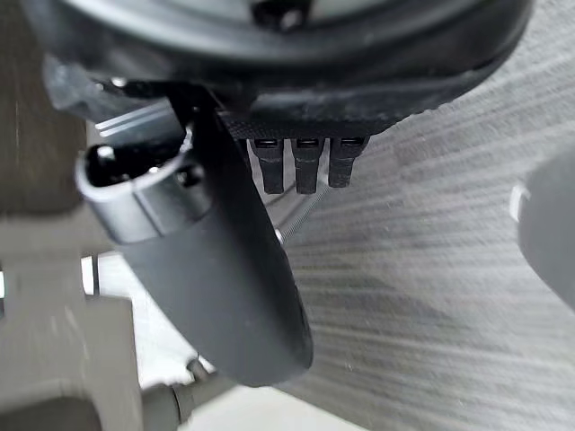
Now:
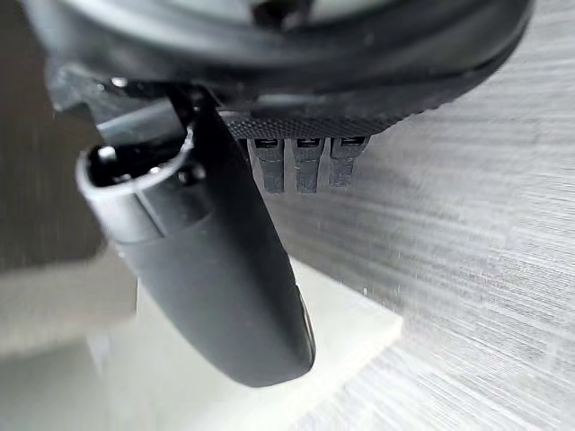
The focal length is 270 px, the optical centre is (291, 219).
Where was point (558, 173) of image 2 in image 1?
out of view
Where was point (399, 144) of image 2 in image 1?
[407, 271]
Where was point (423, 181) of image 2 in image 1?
[450, 308]
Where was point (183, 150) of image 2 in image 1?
on the gripper
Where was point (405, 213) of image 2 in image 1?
[444, 345]
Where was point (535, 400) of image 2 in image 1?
out of view
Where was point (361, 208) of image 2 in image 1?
[391, 344]
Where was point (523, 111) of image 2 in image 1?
[525, 227]
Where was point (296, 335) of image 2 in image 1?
on the gripper
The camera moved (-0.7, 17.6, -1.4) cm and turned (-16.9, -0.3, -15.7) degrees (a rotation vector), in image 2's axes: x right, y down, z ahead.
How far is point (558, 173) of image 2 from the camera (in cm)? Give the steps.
In image 1: out of view, so can't triangulate
Depth: about 43.9 cm
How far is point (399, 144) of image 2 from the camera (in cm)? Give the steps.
In image 1: (407, 271)
Lens distortion: small
Corrected for the turn = (407, 271) rotated by (16.9, 0.3, 15.7) degrees = (398, 221)
Disparity in y = 221 - 144 = 77 px
Pixels from centre = 221 - 219 = 2 px
Depth = (focal length * move down - pixels from centre * move ahead) / disparity = (270 * 17.6 - 2 * (-1.4)) / 77 = (4752 - (-2.8)) / 77 = 4754.8 / 77 = 61.8 cm
